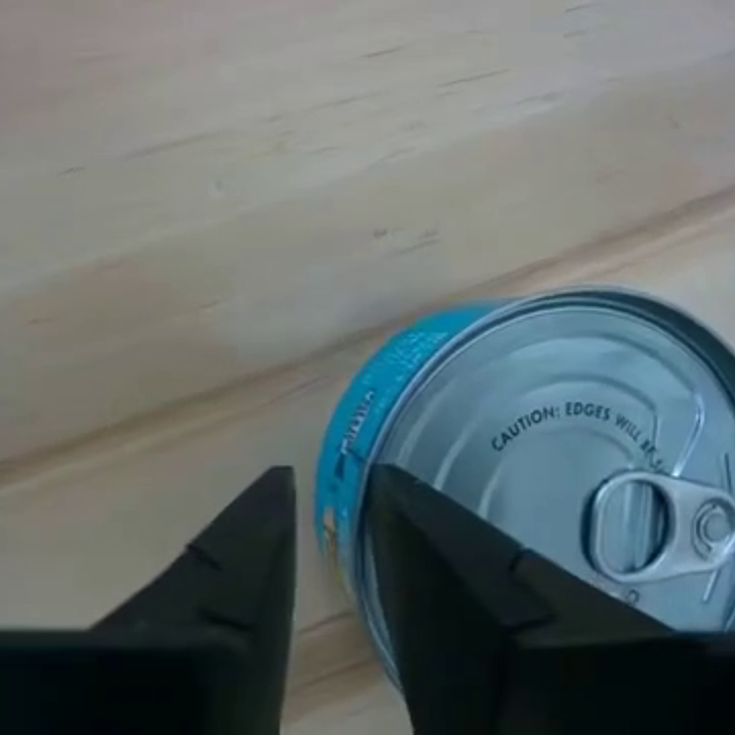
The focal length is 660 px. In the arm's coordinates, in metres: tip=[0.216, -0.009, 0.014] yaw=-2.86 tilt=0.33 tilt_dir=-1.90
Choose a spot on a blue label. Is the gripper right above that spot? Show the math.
Blue label: at (388, 397)
Spot straight below the gripper: (316, 471)
Error right in the image ~ 0.010 m
Error up in the image ~ 0.015 m
Image right, in the arm's axes = (cos(yaw), sin(yaw)) = (cos(-2.86), sin(-2.86)) = (-0.961, -0.278)
Image up, in the arm's axes = (-sin(yaw), cos(yaw)) = (0.278, -0.961)
Move = error right * image right + error up * image up = 0.010 * (-0.961, -0.278) + 0.015 * (0.278, -0.961) = (-0.005, -0.017) m
Target = tip + move = (0.216, -0.009) + (-0.005, -0.017) = (0.211, -0.026) m
Length of the move = sqrt((-0.005)**2 + (-0.017)**2) = 0.018 m
Lined up (within 0.02 m)? 0.018 < 0.02, so yes
